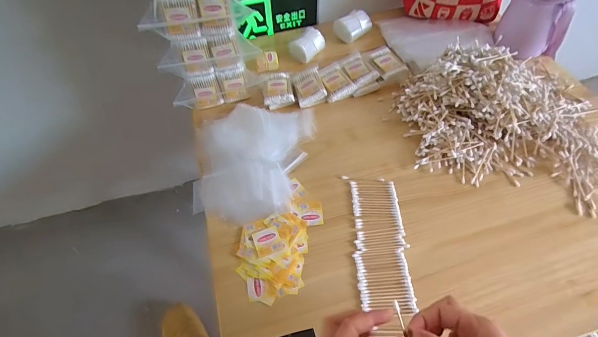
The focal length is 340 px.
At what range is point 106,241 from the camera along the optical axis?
3.464ft

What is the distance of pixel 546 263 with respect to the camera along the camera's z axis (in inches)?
18.41

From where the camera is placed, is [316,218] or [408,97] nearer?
[316,218]

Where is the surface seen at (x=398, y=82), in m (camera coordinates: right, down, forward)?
(0.205, -0.178, 0.695)

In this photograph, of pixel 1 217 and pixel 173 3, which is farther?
pixel 1 217

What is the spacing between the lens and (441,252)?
19.30 inches

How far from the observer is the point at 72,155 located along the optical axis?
4.210ft

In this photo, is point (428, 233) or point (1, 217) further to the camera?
point (1, 217)

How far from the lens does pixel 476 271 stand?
0.471 m

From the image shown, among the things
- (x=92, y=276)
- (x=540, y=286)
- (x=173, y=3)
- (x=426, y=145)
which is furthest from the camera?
(x=92, y=276)

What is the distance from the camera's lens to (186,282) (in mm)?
1013

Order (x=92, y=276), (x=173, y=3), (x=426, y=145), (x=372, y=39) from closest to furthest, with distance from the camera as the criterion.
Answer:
(x=173, y=3) → (x=426, y=145) → (x=372, y=39) → (x=92, y=276)

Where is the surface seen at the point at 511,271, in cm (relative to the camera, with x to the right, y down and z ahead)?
(29.3, 14.2, 46.4)

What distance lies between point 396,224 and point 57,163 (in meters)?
1.277

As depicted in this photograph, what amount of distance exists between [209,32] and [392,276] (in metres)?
0.493

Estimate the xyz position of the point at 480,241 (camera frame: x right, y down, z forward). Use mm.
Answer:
(265, 106, 492)

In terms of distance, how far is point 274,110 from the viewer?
66.6 cm

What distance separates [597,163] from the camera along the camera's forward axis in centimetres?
54.6

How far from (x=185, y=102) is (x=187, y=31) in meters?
0.144

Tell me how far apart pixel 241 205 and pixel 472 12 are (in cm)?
67.6

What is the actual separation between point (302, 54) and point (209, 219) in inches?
16.43

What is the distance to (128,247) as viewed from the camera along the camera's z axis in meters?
1.046

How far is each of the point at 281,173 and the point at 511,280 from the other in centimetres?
36.6
